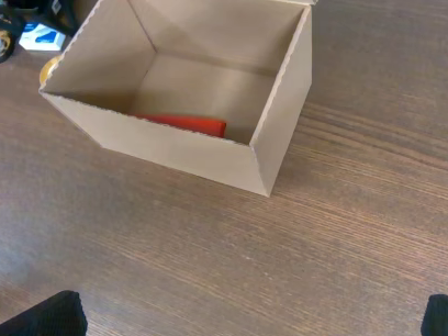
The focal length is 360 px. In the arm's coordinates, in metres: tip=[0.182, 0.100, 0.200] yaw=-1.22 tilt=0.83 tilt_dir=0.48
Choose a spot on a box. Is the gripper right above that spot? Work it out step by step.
Box: at (190, 48)
Going straight down, the gripper lands at: (292, 321)
Offset right in the picture: about -0.104 m
Offset up in the picture: about 0.285 m
Picture right, in the arm's axes = (cos(yaw), sin(yaw)) = (cos(-1.22), sin(-1.22)) = (0.344, -0.939)
Picture up, in the arm's axes = (-sin(yaw), cos(yaw)) = (0.939, 0.344)
Move = offset right * picture right + offset up * picture up = -0.104 * (0.344, -0.939) + 0.285 * (0.939, 0.344) = (0.232, 0.196) m
New position = tip + move = (0.182, 0.100) + (0.232, 0.196) = (0.414, 0.296) m
Distance to move = sqrt(0.232^2 + 0.196^2) = 0.304 m
Lined up (within 0.02 m)? 0.304 >= 0.02, so no
